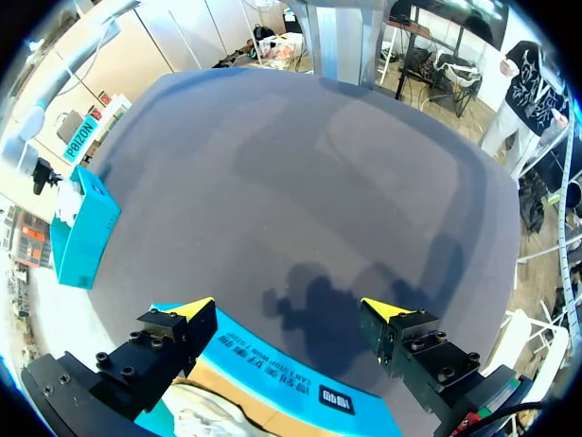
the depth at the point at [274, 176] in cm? 38.3 centimeters
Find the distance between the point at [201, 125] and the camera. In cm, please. 48.2 centimeters
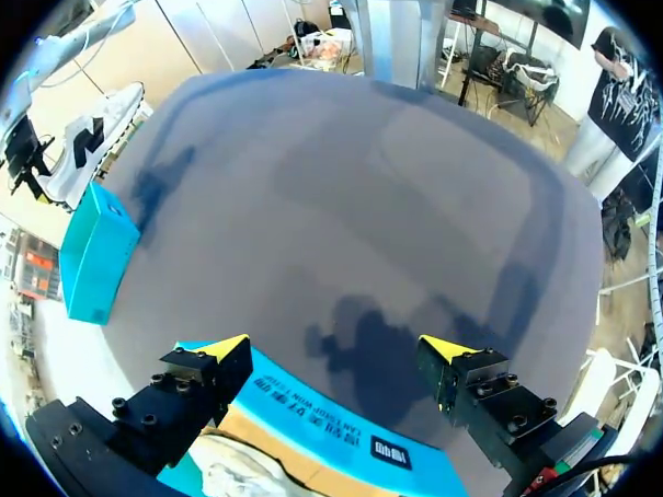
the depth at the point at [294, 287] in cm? 33.9 centimeters
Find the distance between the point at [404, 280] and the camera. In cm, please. 31.5 centimeters
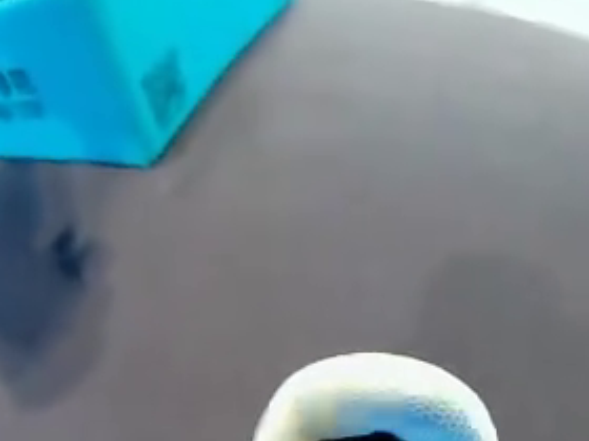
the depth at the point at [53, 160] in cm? 32.1 centimeters
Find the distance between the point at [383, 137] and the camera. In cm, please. 28.9 centimeters
